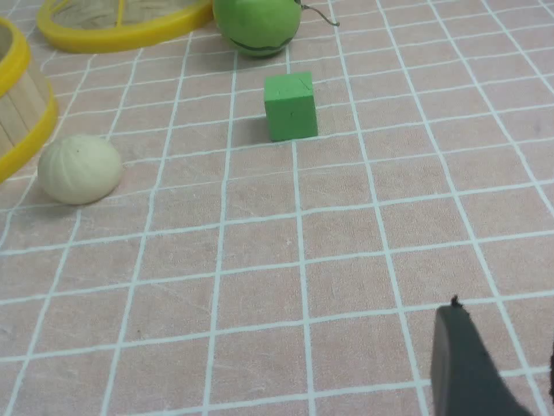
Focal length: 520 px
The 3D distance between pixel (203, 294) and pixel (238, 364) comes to 2 inches.
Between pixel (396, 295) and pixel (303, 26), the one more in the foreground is pixel (396, 295).
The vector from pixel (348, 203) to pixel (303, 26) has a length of 11 inches.
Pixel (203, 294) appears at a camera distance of 12 inches.
